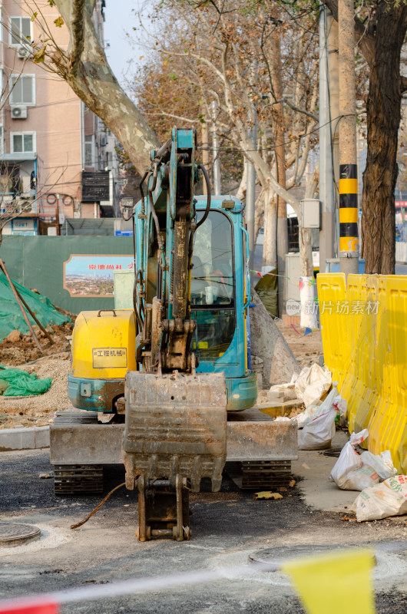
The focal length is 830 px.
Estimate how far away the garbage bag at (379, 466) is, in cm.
737.1
